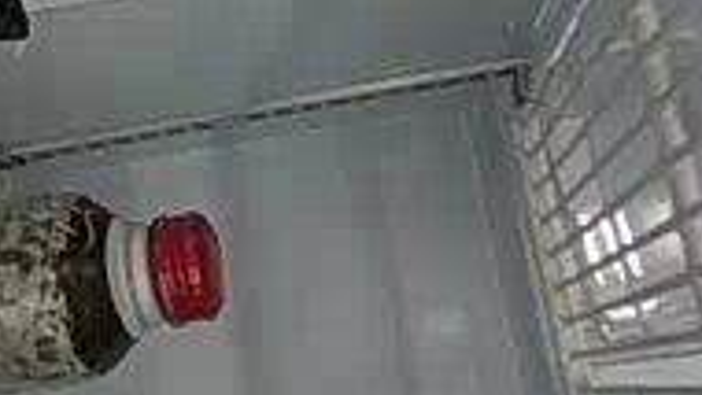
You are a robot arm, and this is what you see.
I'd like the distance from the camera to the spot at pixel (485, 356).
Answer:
0.414 m
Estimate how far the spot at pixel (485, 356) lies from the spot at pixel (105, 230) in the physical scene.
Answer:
0.226 m
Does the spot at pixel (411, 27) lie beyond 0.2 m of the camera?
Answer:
yes
